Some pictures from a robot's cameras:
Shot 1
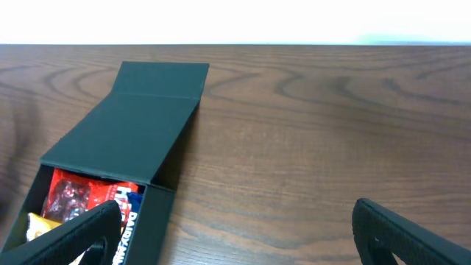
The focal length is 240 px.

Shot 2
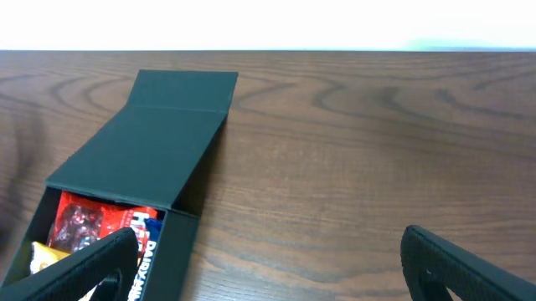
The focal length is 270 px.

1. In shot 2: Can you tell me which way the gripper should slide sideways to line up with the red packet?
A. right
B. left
B
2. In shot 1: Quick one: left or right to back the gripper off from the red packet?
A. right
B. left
A
